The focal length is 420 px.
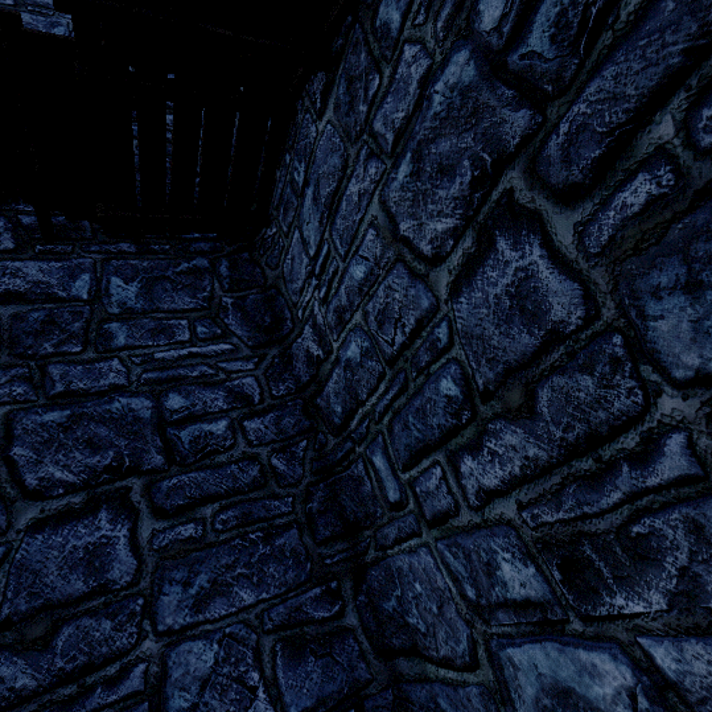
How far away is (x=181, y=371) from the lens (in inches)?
168

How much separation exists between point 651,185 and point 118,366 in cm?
428

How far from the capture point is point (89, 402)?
3.83 meters

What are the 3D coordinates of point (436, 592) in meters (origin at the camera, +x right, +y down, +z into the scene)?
(0.56, 1.63, 2.96)

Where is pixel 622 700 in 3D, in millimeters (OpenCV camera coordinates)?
(1149, 1478, 1827)

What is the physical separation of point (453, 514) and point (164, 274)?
13.2ft

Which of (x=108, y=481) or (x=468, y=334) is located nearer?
(x=468, y=334)

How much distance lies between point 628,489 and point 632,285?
2.65ft

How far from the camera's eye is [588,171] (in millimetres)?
1638

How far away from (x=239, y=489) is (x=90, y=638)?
138 cm

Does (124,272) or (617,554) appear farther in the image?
(124,272)

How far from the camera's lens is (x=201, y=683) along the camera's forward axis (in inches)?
122

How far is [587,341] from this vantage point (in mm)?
1742

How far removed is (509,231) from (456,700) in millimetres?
3080

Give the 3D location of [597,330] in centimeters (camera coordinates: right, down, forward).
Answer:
(99, -11, 170)

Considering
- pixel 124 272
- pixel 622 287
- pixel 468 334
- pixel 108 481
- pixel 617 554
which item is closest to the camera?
pixel 622 287

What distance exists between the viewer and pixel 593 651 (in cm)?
192

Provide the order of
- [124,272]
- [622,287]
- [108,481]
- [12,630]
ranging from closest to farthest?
[622,287] → [12,630] → [108,481] → [124,272]

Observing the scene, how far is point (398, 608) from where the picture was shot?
3443 mm

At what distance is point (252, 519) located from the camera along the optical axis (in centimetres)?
378

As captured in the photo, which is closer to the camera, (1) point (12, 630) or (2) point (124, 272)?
(1) point (12, 630)

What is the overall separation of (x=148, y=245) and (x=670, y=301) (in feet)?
16.7

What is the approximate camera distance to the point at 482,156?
2.09m
